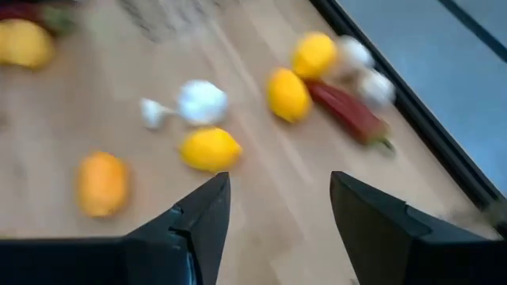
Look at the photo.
The yellow lemon near (211,150), left of the hand or right of it?
Answer: Left.
Give the along-axis distance from the fingertip plane to the yellow lemon near (211,150).
Answer: About 173 millimetres.
With 400 millimetres more along my pointing direction, would I still be short of the white knobbly garlic bulb near (203,99)?
Answer: No.
